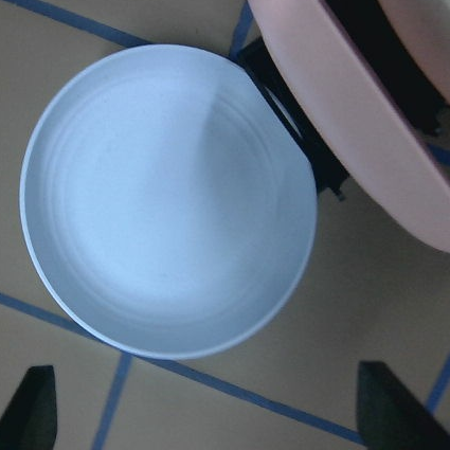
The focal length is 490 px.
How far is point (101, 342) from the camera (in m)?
0.420
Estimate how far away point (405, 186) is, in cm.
19.6
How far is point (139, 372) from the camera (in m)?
0.422
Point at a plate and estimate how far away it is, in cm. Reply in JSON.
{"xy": [169, 198], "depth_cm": 36.6}
